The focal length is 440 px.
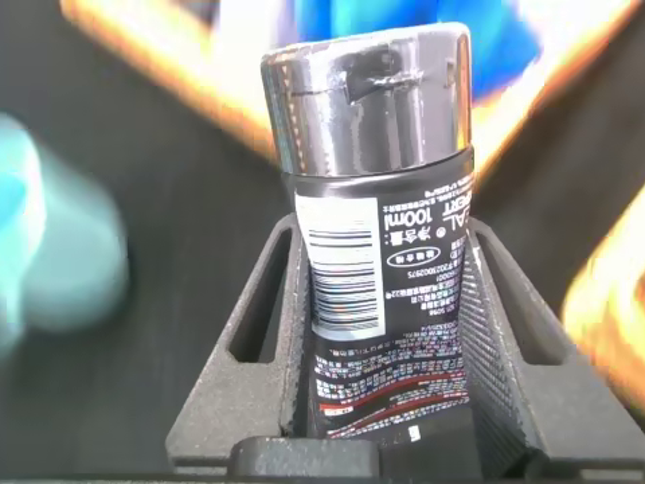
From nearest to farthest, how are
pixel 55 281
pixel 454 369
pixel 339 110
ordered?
pixel 339 110
pixel 454 369
pixel 55 281

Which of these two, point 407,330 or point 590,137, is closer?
point 407,330

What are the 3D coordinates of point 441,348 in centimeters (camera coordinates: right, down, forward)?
(3.0, 2.7, 10.8)

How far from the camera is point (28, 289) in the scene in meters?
0.232

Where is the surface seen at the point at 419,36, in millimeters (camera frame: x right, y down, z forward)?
(18, -38, 81)

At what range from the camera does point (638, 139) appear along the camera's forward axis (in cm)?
27.8

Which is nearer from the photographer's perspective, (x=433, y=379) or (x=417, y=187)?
(x=417, y=187)

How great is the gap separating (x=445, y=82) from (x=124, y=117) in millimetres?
329

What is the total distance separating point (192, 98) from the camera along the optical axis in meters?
0.348

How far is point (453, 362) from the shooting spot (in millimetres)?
110

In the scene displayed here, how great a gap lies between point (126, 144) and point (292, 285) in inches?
11.78

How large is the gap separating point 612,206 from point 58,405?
0.380 m

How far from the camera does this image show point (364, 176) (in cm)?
8.9

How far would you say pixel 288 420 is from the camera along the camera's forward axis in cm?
7.0

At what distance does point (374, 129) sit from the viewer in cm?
8.6

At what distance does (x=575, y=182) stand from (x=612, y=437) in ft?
0.848

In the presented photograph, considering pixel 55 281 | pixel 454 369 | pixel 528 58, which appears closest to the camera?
pixel 454 369

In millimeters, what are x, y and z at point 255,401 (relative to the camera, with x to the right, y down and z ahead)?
(-11, 26, 73)

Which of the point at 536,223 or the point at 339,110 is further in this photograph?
the point at 536,223

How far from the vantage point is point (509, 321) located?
0.090 m

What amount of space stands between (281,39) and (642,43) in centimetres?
25.9

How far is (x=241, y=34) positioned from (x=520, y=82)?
0.185m

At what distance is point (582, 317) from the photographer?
23.9 cm
